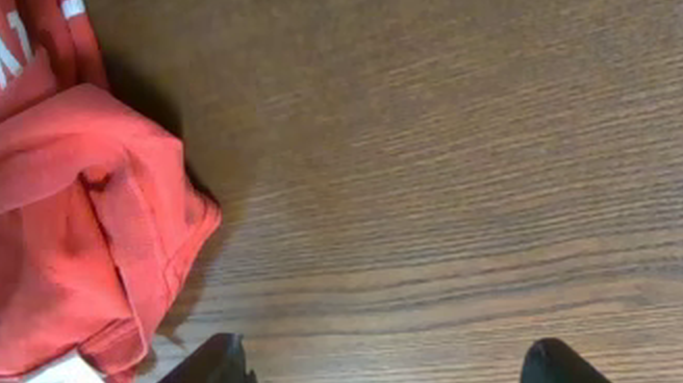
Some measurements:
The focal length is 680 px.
I'm checking: the surface at (248,340) further than 77cm from the camera?
A) Yes B) No
Answer:
B)
Quick check: how far is the surface at (396,215) from the surface at (588,200)?
A) 7.5cm B) 4.2cm
Answer:
A)
please estimate depth for the surface at (442,44)
A) 43.3cm B) 13.3cm C) 24.0cm D) 77.9cm
Answer:
C)
